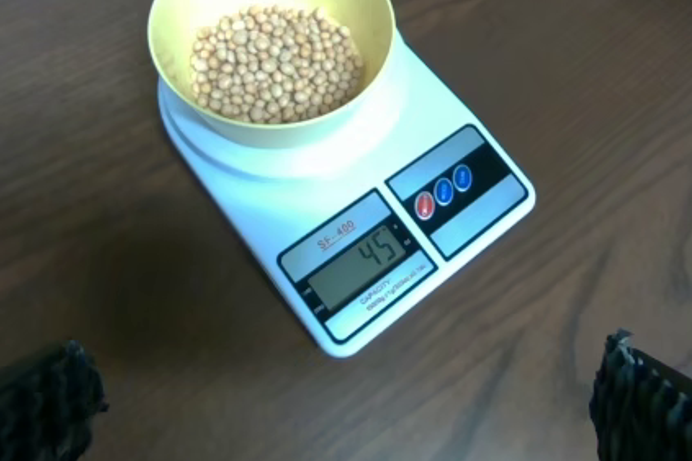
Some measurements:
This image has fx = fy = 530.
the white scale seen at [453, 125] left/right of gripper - Right
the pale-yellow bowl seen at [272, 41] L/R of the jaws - Left
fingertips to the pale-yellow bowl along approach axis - 0.23 metres
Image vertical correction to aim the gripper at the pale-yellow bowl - Up
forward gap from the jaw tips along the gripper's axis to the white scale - 0.23 metres
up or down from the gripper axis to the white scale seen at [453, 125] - Down
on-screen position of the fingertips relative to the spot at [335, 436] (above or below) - Above
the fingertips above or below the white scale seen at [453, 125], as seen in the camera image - Below
